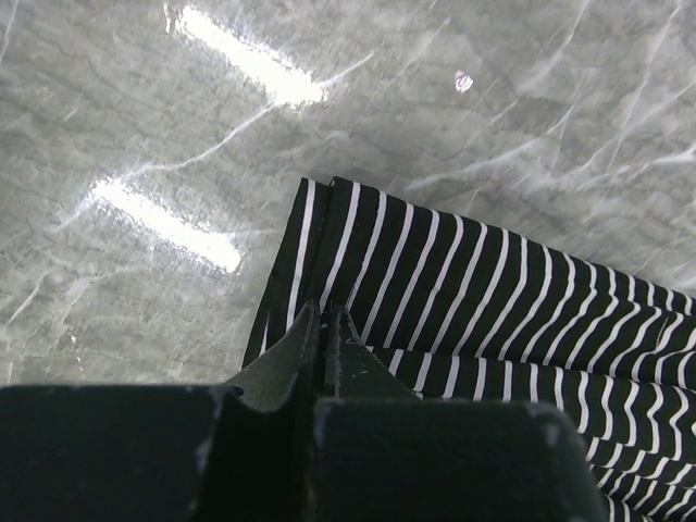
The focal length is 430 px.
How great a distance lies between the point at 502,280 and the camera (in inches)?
6.39

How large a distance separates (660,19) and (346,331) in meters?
0.16

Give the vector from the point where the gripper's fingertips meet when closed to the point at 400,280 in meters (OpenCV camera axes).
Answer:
(0.026, -0.012, 0.013)

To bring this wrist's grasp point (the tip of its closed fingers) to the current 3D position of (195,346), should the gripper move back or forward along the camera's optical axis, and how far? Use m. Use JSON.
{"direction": "forward", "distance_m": 0.024}

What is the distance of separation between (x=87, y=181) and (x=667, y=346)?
0.24 metres

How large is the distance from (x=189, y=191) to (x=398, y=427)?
14.4cm

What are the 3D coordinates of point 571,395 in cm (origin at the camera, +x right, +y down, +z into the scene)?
(9.4, 5.5, 17.7)

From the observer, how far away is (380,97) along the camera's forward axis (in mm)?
151

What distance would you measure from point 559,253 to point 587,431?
3.10 inches

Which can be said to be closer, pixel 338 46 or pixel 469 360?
pixel 338 46

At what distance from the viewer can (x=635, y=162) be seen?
0.16 meters

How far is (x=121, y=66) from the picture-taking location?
14.3 centimetres

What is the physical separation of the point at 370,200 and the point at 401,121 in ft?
0.10

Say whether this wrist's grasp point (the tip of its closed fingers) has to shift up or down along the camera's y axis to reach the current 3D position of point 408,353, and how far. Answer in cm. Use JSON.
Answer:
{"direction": "down", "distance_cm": 1.9}

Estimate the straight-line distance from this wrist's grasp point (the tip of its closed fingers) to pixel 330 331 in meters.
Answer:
0.03

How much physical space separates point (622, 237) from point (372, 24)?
0.13m

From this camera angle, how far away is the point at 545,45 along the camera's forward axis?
0.15 metres

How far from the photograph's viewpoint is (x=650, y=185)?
167mm

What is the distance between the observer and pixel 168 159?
0.15 meters

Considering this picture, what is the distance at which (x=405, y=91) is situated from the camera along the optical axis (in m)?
0.15

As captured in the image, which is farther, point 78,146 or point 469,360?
point 469,360

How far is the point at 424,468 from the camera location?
3.0 centimetres

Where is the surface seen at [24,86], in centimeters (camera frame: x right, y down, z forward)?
(-10.9, -6.0, 14.2)

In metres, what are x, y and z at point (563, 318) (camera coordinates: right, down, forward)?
(0.089, 0.022, 0.172)
